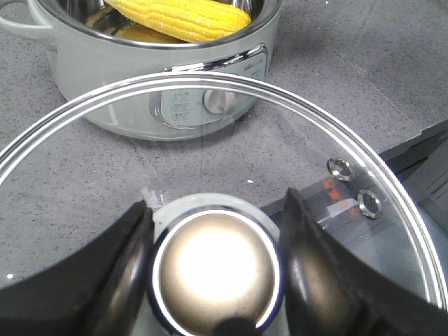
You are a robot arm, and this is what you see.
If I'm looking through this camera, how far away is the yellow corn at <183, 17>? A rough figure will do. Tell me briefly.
Looks like 0.38 m.

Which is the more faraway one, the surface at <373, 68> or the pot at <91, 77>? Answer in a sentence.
The surface at <373, 68> is more distant.

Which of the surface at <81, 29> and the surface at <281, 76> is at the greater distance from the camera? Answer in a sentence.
The surface at <281, 76> is the farther one.

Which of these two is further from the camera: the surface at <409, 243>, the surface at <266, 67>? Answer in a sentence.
The surface at <266, 67>, it's more distant.

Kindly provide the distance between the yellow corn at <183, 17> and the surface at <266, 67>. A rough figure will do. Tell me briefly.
Roughly 0.11 m in a straight line.

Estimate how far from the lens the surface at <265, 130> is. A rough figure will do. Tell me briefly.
Estimated at 0.41 m.

